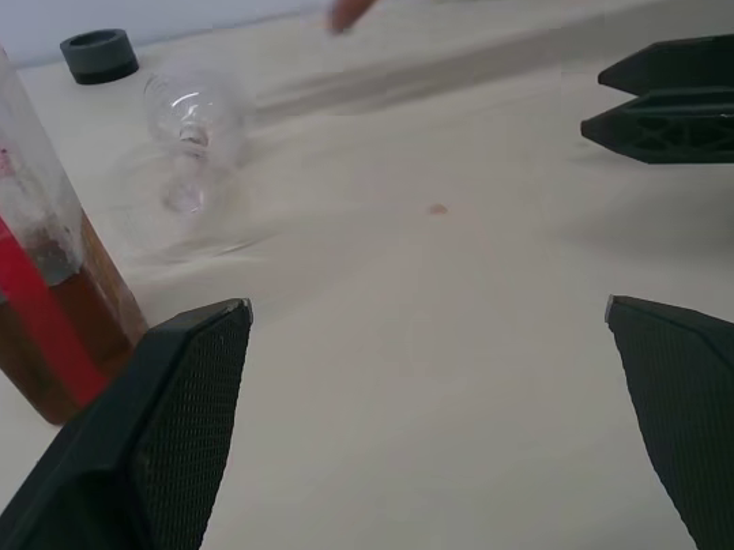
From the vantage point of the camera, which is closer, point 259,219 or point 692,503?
point 692,503

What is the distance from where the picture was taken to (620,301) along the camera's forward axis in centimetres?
9.9

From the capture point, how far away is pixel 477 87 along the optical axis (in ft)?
1.369

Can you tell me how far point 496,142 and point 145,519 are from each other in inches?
12.78

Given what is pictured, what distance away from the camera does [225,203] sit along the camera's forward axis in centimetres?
32.6

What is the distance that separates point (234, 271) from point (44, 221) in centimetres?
11.2

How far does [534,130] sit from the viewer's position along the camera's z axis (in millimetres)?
351

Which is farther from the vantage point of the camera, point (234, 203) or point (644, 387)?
point (234, 203)

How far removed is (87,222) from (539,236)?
0.202m

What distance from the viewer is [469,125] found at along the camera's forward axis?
36.8 cm

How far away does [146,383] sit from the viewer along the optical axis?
0.221ft

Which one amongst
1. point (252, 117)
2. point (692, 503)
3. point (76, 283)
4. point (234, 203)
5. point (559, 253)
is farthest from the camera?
point (252, 117)

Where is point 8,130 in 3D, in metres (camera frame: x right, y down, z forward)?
(-0.104, -0.042, 0.158)

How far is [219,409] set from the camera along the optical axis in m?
0.084

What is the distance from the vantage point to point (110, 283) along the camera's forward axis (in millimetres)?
213

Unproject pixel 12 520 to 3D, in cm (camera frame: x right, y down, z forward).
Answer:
(-3.6, 2.5, 5.6)

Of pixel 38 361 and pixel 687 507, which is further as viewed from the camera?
pixel 38 361

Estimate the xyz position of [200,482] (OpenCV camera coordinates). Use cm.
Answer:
(-2.3, 2.9, 7.5)

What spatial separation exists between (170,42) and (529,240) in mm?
521

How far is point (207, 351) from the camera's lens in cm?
8.0

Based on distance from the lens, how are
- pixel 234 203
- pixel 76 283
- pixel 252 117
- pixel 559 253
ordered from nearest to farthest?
pixel 76 283 < pixel 559 253 < pixel 234 203 < pixel 252 117

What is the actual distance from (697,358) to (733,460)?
1.4cm

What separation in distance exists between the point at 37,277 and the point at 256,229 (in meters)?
0.136
